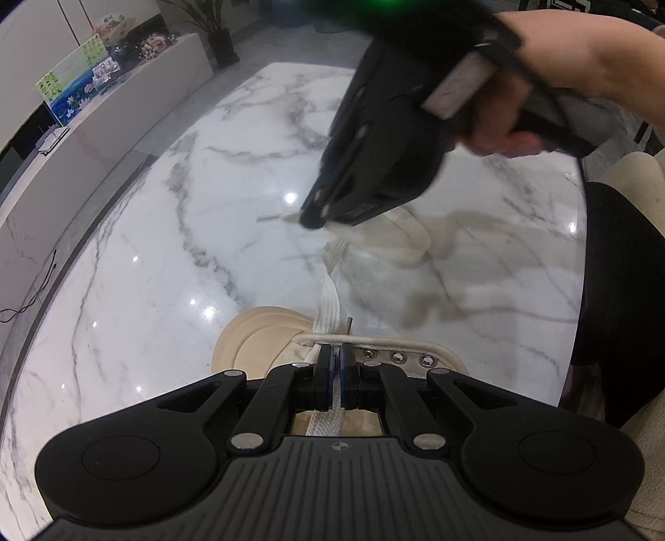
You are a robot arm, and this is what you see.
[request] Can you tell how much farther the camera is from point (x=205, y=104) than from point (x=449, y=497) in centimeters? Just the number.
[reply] 116.2
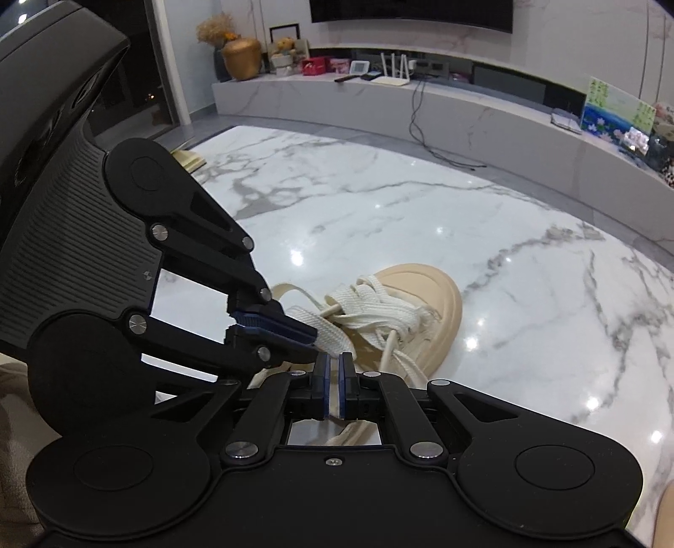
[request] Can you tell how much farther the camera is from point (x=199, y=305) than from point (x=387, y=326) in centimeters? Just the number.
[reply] 14.6
